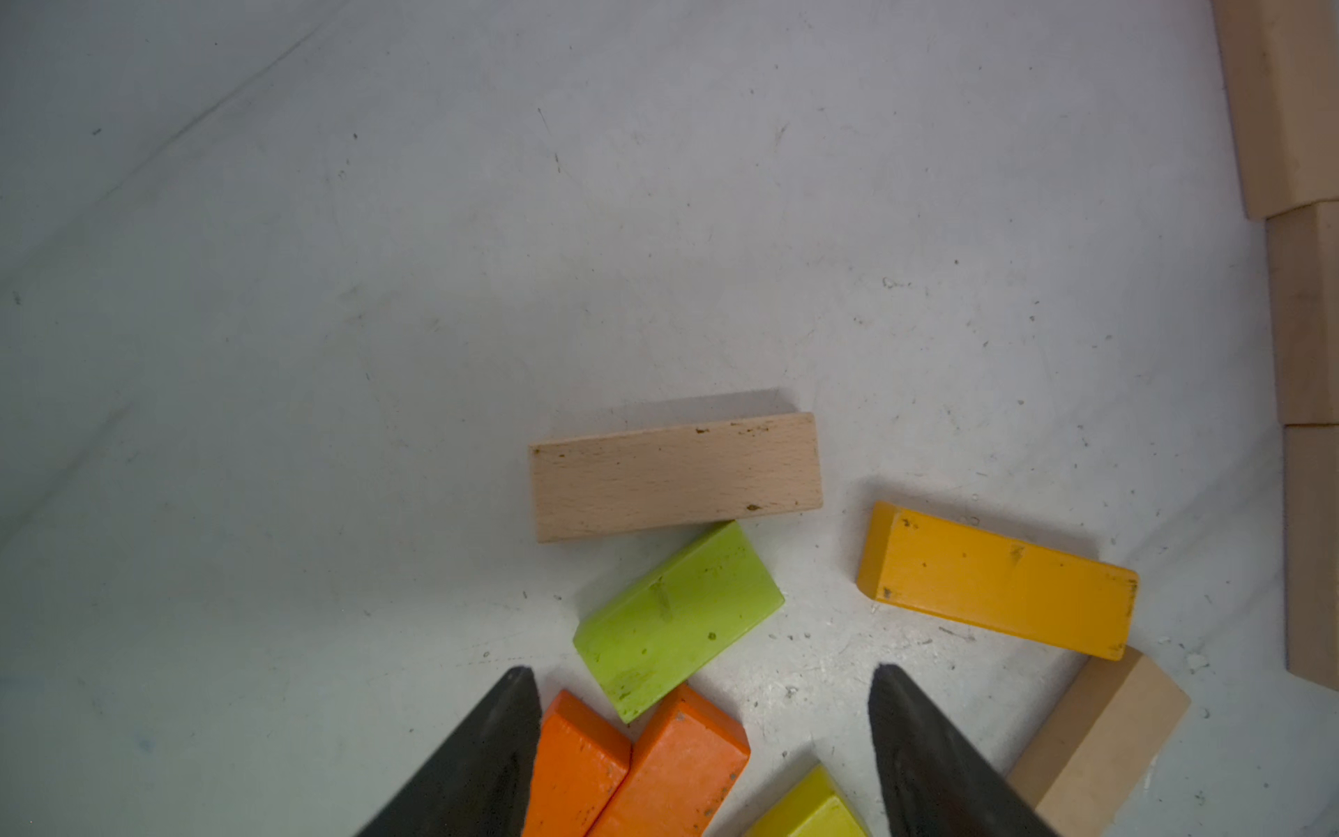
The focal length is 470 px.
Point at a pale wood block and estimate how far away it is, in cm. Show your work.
Location: (673, 474)
Opposite edges: (533, 493), (817, 459)
Apparent size = sqrt((817 - 533)**2 + (493 - 459)**2) = 286 px
Real size ~ 8.8 cm
Depth = focal length * real size / apparent size = 470 * 8.8 / 286 = 14.5 cm
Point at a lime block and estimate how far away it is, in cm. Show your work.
Location: (676, 620)
Opposite edges: (595, 679), (761, 561)
Apparent size = sqrt((761 - 595)**2 + (679 - 561)**2) = 204 px
Real size ~ 6.0 cm
Depth = focal length * real size / apparent size = 470 * 6.0 / 204 = 13.8 cm
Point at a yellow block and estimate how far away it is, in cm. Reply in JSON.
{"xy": [811, 807], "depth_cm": 15.0}
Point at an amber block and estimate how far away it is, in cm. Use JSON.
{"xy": [996, 580], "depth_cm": 15.4}
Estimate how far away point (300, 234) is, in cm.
14.5
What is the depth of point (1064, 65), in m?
0.171
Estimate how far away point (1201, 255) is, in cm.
17.6
